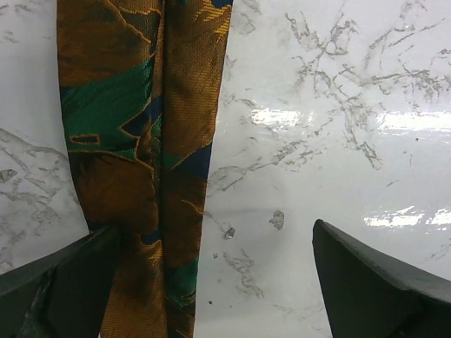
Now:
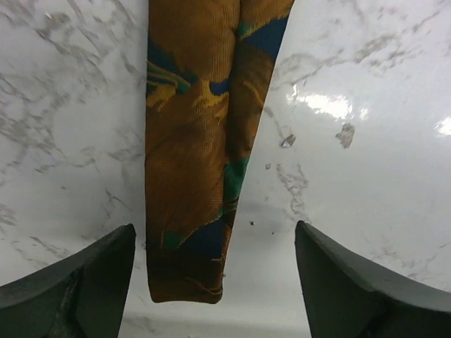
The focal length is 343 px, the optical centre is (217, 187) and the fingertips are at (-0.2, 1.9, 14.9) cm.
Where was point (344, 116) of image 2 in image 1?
[273, 206]
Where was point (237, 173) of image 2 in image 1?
[189, 272]
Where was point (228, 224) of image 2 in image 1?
[190, 313]
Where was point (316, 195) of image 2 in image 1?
[262, 269]
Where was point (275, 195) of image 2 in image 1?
[226, 277]
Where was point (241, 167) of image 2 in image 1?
[191, 267]
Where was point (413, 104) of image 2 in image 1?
[327, 186]
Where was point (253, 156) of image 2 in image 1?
[202, 253]
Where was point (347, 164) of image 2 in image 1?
[282, 242]
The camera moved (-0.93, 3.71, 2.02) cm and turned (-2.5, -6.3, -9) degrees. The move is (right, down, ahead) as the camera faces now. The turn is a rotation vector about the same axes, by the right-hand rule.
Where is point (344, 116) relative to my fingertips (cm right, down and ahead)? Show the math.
Match in image 1: (273, 206)
Lens distortion: small
Corrected for the turn = (273, 206) rotated by (2.5, 6.3, 9) degrees = (310, 203)
Parallax in y = 203 - 116 = 87 px
Pixels from centre = 203 - 187 = 16 px
Depth = (focal length × move down - pixels from centre × move ahead) / parallax = (343 × 3.71 - 16 × 2.02) / 87 = (1272.53 - 32.32) / 87 = 1240.21 / 87 = 14.3 cm
Right of the camera = (x - centre x) × depth / focal length = (344 - 217) × 14.3 / 343 = 5.3 cm
Down from the camera = (y - centre y) × depth / focal length = (116 - 187) × 14.3 / 343 = -3.0 cm
Offset = (right, down, depth) - fingertips = (5.3, -3.0, 14.3) - (-0.2, 1.9, 14.9) = (5.5, -4.9, -0.6) cm
Between the fingers? no
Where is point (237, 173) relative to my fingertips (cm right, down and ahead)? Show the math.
Match in image 1: (189, 272)
Lens distortion: small
Corrected for the turn = (189, 272) rotated by (2.5, 6.3, 9) degrees = (215, 254)
Parallax in y = 254 - 173 = 81 px
Pixels from centre = 254 - 187 = 67 px
Depth = (focal length × move down - pixels from centre × move ahead) / parallax = (343 × 3.71 - 67 × 2.02) / 81 = (1272.53 - 135.34) / 81 = 1137.19 / 81 = 14.0 cm
Right of the camera = (x - centre x) × depth / focal length = (237 - 217) × 14.0 / 343 = 0.8 cm
Down from the camera = (y - centre y) × depth / focal length = (173 - 187) × 14.0 / 343 = -0.6 cm
Offset = (right, down, depth) - fingertips = (0.8, -0.6, 14.0) - (-0.2, 1.9, 14.9) = (1.0, -2.5, -0.9) cm
Between the fingers? no
